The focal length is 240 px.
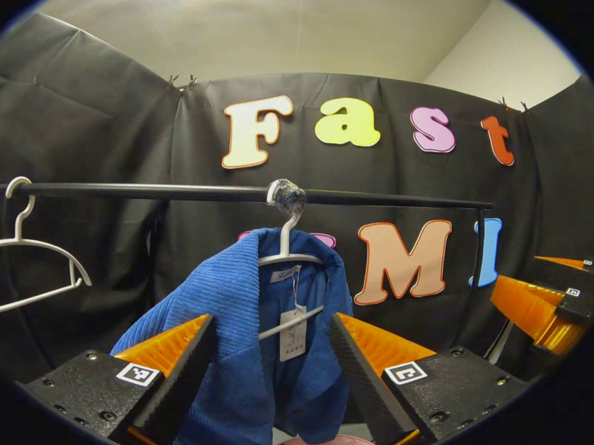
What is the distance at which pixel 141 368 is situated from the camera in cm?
6.2

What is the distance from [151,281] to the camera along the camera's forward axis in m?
0.74

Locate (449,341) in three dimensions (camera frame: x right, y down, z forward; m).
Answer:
(0.558, 0.488, 0.607)

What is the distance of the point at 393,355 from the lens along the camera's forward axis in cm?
9.1

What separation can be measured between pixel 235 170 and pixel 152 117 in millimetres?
401

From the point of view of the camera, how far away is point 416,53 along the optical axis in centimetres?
110.1

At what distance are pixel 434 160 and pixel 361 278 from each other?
1.711ft

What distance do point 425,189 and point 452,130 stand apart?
31.9 centimetres

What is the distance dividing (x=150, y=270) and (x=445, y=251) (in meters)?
1.06

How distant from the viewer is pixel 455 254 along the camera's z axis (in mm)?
683

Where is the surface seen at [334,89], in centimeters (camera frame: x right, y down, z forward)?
(14.6, -53.5, 71.3)

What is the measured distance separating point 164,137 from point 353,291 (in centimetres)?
89.4

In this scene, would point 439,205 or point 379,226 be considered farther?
point 379,226

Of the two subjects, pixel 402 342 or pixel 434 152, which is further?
pixel 434 152

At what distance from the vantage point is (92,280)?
0.50 metres

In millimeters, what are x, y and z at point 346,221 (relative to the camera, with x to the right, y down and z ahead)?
(149, -3, 691)

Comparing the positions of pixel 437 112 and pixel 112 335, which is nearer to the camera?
pixel 112 335

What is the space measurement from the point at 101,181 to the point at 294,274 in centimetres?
66.8

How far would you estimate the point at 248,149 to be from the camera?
0.73m

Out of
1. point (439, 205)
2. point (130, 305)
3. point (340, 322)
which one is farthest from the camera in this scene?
point (130, 305)

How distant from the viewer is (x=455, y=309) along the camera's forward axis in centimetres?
64.7

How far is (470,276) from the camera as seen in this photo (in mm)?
652

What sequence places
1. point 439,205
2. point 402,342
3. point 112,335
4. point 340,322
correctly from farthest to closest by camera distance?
point 112,335, point 439,205, point 340,322, point 402,342
